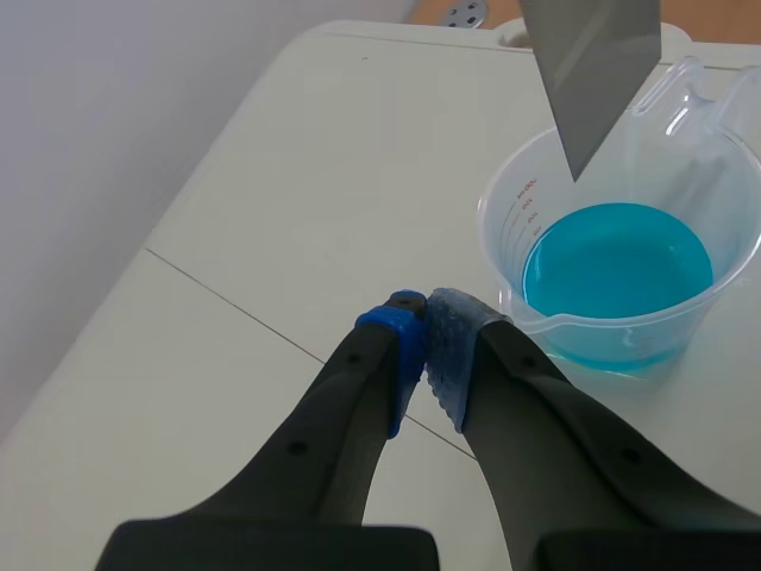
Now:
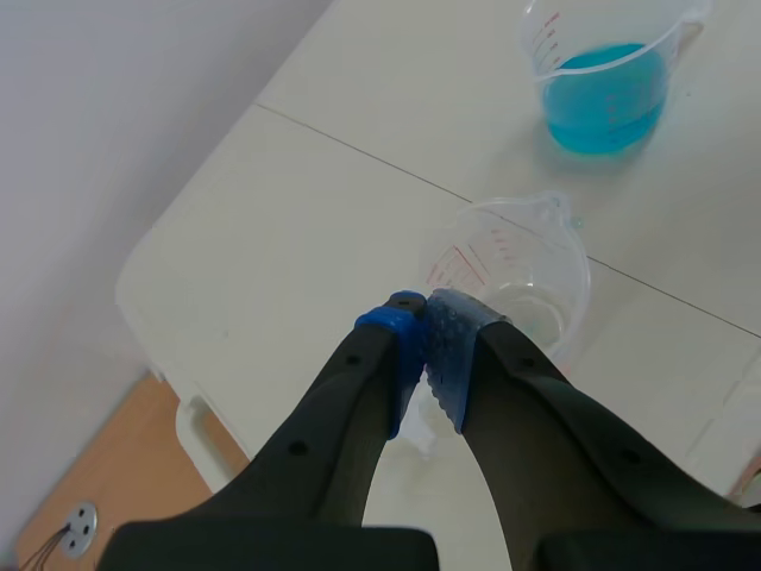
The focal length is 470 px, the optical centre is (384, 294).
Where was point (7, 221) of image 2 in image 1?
out of view
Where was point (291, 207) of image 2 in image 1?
[198, 414]
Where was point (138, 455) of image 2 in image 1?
out of view
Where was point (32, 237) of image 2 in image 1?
out of view
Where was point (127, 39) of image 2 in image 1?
out of view
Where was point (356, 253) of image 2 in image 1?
hidden
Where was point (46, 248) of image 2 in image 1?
out of view
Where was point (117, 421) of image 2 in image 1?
out of view
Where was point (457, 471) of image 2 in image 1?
out of view
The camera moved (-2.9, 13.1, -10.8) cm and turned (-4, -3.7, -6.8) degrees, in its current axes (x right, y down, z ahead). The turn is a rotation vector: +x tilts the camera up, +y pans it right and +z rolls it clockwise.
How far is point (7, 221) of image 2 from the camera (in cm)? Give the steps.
In image 1: out of view, so can't triangulate
Depth by eye ≈ 54.8 cm
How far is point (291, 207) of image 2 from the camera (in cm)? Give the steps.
In image 1: (198, 414)
Lens distortion: small
Without the rotation = (198, 414) rotated by (4, 3.7, 6.8) degrees = (224, 357)
Shift in y = 357 - 207 = 150 px
Pixels from centre = 357 - 294 = 63 px
Depth = (focal length * move down - pixels from centre * move ahead) / shift = (470 * 13.1 - 63 * (-10.8)) / 150 = (6157 - (-680.4)) / 150 = 6837.4 / 150 = 45.6 cm
